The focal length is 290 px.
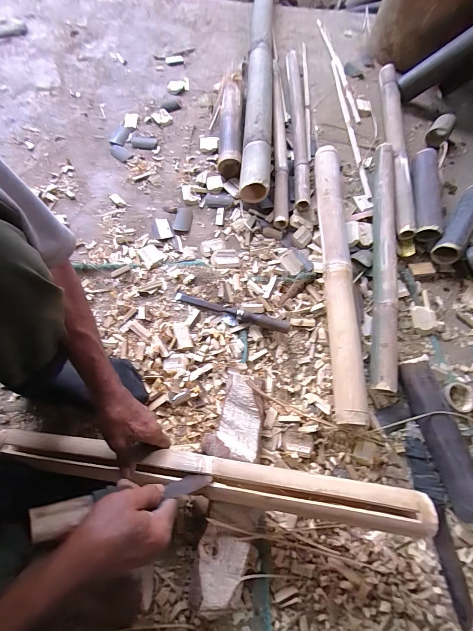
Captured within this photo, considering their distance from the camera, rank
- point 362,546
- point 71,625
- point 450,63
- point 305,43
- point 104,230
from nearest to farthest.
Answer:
point 71,625 < point 362,546 < point 104,230 < point 450,63 < point 305,43

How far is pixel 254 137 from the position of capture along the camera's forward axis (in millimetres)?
704

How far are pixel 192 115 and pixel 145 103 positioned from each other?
145 millimetres

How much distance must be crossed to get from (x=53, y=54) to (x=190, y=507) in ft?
4.39

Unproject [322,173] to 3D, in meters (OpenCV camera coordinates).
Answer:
(0.198, -0.346, 0.729)

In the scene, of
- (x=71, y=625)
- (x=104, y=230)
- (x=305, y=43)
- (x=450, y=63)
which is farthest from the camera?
(x=305, y=43)

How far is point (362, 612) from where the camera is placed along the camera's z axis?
0.48m

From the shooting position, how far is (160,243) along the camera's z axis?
0.66 m

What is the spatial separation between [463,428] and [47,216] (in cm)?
75.3

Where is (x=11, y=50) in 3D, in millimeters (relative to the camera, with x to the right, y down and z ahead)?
(-730, -854, 830)

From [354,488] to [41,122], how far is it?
111.0 cm

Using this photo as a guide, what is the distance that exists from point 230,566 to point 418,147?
42.41 inches

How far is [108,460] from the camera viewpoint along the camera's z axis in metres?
0.43

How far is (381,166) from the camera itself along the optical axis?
31.12 inches

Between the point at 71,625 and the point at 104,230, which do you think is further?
the point at 104,230

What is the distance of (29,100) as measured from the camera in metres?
0.76

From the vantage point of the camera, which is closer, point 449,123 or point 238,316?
point 238,316

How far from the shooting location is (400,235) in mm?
724

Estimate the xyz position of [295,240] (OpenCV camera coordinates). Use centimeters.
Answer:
(13.0, -17.7, 70.3)

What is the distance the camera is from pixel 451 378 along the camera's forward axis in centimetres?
63.7

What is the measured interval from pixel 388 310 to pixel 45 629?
2.513 ft

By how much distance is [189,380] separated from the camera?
0.55 meters

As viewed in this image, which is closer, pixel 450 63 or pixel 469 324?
pixel 469 324
